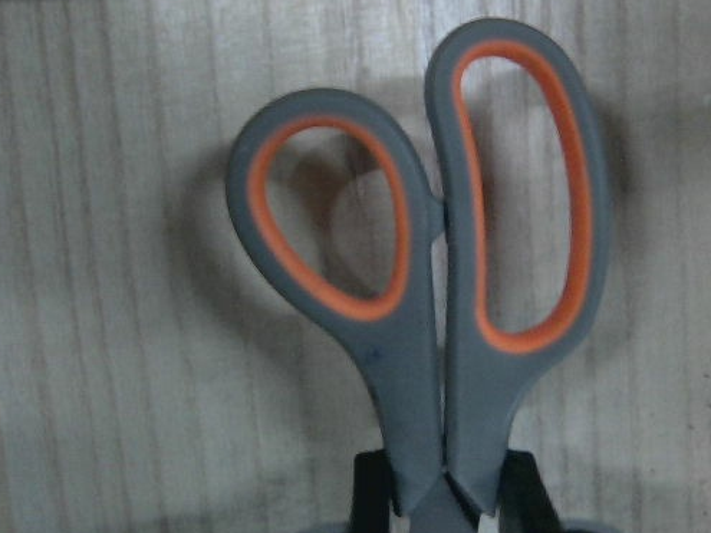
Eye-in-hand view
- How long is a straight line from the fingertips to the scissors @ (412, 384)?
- 3.8 cm
